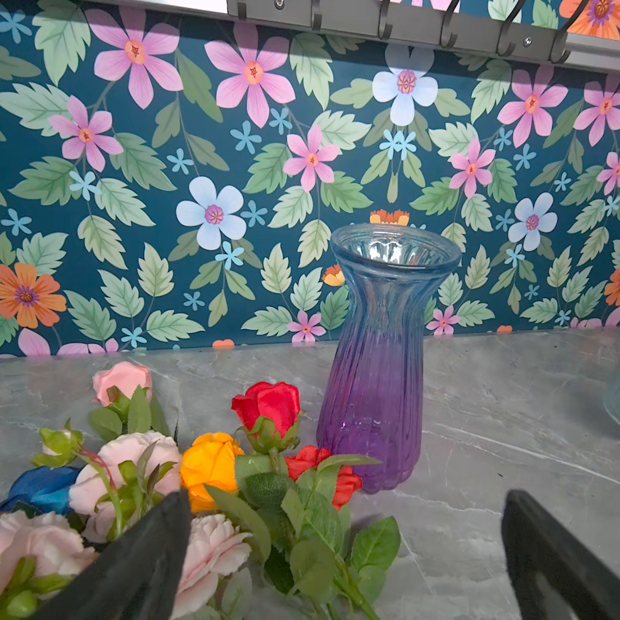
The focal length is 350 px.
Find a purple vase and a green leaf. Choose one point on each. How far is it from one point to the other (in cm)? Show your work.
Purple vase: at (382, 263), depth ~ 22.6 cm
Green leaf: at (61, 37), depth ~ 35.5 cm
Difference across the image ~ 39.6 cm
Depth difference = 35.5 - 22.6 = 12.9 cm
Distance = sqrt(difference across the image**2 + depth difference**2) = sqrt(39.6**2 + 12.9**2) = 41.6 cm
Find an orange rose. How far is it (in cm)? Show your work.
Location: (210, 457)
Edge pixels: (180, 467), (234, 476)
Span in the image = sqrt((234 - 180)**2 + (476 - 467)**2) = 55 px
True span ~ 4.3 cm
Distance = focal length * true span / span in the image = 350 * 4.3 / 55 = 27.4 cm
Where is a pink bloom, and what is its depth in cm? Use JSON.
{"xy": [254, 65], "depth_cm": 40.2}
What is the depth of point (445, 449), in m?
0.383
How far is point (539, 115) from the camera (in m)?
0.499
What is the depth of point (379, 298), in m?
0.247
